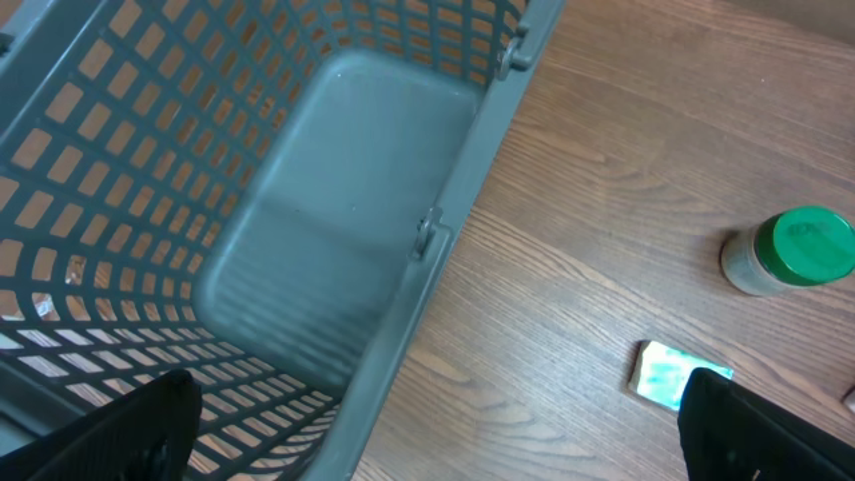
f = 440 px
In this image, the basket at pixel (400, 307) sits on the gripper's left.
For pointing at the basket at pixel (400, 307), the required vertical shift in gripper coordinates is down.
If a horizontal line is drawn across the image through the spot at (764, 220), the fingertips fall below it.
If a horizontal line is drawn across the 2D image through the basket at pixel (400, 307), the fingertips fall below it.
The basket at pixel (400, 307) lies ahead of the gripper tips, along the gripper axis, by 8cm.
